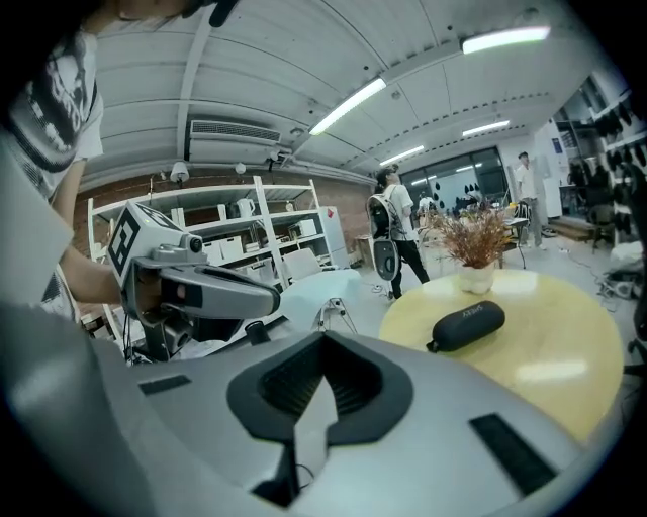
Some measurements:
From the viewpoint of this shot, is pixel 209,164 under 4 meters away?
yep
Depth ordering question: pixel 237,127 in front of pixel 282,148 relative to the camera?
yep
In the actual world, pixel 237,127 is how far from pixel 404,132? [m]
3.4 meters
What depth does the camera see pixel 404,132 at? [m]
2.6 meters
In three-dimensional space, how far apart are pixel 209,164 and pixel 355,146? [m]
3.0 meters
